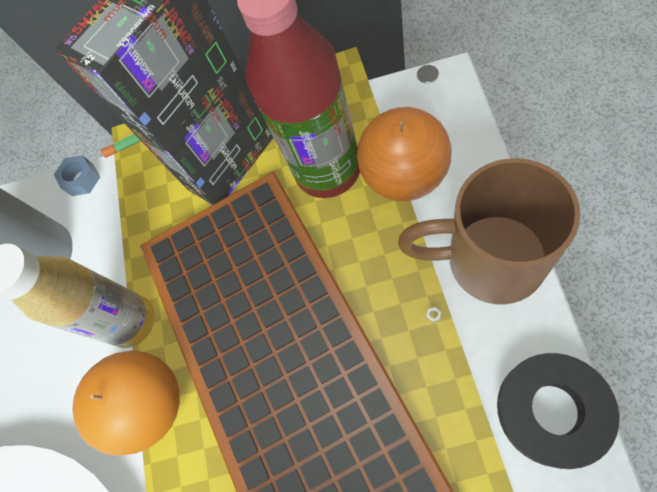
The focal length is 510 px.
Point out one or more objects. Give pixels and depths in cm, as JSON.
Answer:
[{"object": "bottle", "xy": [74, 298], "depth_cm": 32.8}, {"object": "mug", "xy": [504, 228], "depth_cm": 39.2}, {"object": "coin", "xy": [427, 74], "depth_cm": 46.0}, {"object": "box", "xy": [172, 88], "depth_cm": 33.3}]

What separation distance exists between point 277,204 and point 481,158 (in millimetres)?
173

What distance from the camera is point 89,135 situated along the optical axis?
1313 millimetres

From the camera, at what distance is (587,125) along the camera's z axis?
3.538 ft

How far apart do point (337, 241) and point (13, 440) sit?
0.994 feet

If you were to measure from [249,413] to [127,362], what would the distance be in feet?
0.30

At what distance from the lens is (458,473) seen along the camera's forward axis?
34.2cm

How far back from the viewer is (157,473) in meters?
0.38

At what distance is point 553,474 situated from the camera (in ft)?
1.10

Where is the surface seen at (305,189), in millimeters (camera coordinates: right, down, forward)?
(-19, -47, 427)

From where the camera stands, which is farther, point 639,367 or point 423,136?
point 639,367

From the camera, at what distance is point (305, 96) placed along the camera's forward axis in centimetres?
31.1

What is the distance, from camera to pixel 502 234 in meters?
0.39

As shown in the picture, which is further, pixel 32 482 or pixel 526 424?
pixel 32 482

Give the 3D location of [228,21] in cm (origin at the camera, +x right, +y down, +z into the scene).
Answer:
(-15.2, -34.3, 78.3)

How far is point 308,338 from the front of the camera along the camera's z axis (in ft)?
1.23

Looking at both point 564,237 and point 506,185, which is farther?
point 506,185

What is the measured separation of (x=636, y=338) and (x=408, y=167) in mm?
773
